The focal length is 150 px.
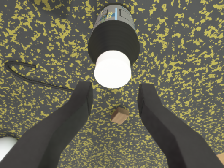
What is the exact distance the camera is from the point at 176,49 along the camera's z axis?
0.828ft

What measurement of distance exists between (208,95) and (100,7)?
287 millimetres

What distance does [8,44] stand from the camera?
10.12 inches

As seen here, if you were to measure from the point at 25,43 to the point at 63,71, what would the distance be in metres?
0.078

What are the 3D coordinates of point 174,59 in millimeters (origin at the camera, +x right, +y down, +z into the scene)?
(112, -45, 265)

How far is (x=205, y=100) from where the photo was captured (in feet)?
1.080

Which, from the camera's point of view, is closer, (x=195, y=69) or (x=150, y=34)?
(x=150, y=34)

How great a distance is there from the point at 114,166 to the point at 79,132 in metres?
0.242

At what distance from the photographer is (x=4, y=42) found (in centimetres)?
25.6

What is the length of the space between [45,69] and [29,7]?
4.30 inches

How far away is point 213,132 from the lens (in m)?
0.408

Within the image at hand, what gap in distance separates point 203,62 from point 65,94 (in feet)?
0.926

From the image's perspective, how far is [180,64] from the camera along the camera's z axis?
0.891 ft

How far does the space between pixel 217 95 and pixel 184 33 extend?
0.177 m

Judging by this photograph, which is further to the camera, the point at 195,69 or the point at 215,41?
the point at 195,69

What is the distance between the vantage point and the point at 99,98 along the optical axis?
336 millimetres

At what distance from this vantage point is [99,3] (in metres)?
0.211

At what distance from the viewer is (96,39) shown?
5.39 inches

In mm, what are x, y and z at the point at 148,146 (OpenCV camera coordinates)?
(111, 192, 464)

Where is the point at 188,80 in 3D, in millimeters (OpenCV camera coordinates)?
(154, -7, 295)
